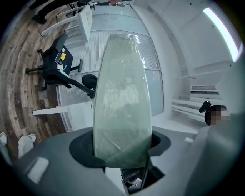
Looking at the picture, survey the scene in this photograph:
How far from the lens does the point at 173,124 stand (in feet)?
3.782

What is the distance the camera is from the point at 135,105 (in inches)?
3.03

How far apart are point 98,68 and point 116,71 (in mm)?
1051

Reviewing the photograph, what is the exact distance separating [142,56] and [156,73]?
517 mm

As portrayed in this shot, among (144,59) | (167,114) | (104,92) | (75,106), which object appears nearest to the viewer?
(104,92)

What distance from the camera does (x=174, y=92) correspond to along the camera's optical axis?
138.3 centimetres

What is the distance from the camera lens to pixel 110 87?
7.8cm

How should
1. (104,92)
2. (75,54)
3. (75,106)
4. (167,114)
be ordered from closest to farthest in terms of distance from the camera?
(104,92), (75,106), (75,54), (167,114)

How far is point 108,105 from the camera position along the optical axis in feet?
0.242

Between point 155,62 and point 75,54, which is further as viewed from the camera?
point 155,62

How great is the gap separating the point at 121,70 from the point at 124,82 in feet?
0.065

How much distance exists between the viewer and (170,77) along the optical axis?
1317 mm

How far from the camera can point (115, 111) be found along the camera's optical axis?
0.073 meters

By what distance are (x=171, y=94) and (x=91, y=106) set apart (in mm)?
1949

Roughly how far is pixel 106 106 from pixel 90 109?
2.970ft

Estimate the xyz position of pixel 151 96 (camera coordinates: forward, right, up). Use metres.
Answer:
(1.223, 0.654, 0.034)

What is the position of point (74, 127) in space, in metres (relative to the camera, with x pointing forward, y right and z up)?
(0.369, -0.397, -0.248)

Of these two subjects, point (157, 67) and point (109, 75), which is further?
point (157, 67)

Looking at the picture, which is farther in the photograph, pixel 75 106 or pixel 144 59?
pixel 144 59

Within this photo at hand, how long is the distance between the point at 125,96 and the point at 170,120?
6.469 feet

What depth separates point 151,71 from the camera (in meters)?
1.181

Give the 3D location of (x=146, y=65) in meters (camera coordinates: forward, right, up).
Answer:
(1.146, 0.554, 0.734)

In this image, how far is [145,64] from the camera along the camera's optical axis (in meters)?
1.132
